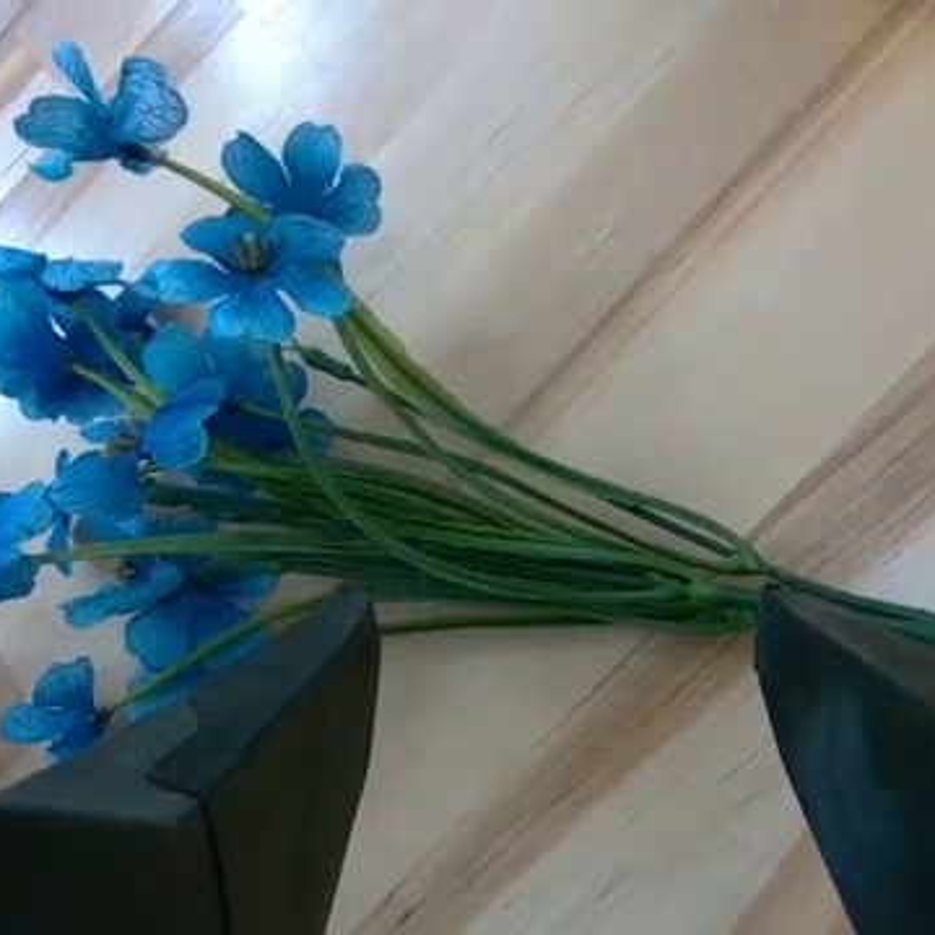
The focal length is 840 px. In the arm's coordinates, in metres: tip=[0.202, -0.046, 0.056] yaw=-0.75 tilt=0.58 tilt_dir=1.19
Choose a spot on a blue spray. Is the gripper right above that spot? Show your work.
Blue spray: pixel (177, 427)
Going straight down, the gripper lands at: (621, 625)
Error right in the image ~ -0.083 m
Error up in the image ~ 0.039 m
Image right, in the arm's axes = (cos(yaw), sin(yaw)) = (cos(-0.75), sin(-0.75)) = (0.732, -0.682)
Image up, in the arm's axes = (-sin(yaw), cos(yaw)) = (0.682, 0.732)
Move = error right * image right + error up * image up = -0.083 * (0.732, -0.682) + 0.039 * (0.682, 0.732) = (-0.034, 0.085) m
Goal = tip + move = (0.202, -0.046) + (-0.034, 0.085) = (0.168, 0.039) m
Length of the move = sqrt((-0.034)**2 + 0.085**2) = 0.092 m
Lined up (within 0.02 m)? 0.092 >= 0.02, so no
